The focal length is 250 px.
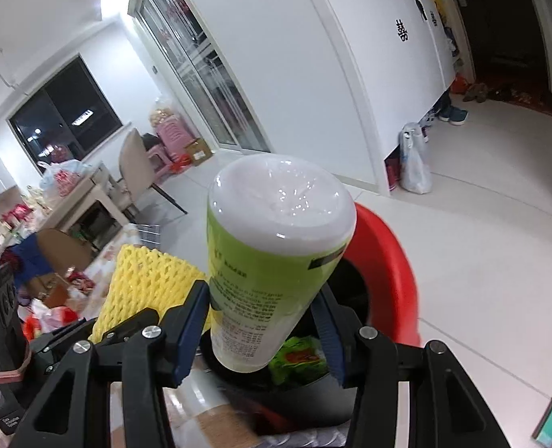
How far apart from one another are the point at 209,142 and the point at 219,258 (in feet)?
9.737

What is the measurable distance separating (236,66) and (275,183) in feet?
5.031

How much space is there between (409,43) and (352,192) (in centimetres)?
92.5

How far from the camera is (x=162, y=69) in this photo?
219.1 centimetres

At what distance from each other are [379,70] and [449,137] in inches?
31.37

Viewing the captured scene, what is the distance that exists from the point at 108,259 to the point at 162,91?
2.912 metres

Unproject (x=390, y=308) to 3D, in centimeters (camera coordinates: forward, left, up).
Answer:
(30.5, -16.2, -11.7)

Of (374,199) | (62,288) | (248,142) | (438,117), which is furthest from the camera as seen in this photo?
(248,142)

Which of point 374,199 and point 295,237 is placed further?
point 374,199

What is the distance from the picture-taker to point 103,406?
0.160ft

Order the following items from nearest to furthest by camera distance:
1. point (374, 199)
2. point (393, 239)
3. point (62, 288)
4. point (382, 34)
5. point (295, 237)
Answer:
point (295, 237) < point (393, 239) < point (62, 288) < point (382, 34) < point (374, 199)

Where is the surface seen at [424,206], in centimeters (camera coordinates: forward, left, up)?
(98.4, -68.0, 8.0)

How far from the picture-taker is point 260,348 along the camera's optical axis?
113mm

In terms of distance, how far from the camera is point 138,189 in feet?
5.291

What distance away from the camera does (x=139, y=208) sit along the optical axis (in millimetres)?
2537

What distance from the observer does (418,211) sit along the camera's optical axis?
0.982 m

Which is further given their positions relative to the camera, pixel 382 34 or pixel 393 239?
pixel 382 34

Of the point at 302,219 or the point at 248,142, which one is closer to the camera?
the point at 302,219

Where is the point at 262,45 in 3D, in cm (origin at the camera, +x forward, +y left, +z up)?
(98.7, 5.2, 87.9)

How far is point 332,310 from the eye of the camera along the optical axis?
0.093 m

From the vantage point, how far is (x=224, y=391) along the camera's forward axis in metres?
0.235

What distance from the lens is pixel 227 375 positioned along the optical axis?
0.243 metres

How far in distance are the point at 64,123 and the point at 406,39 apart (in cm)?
379.9
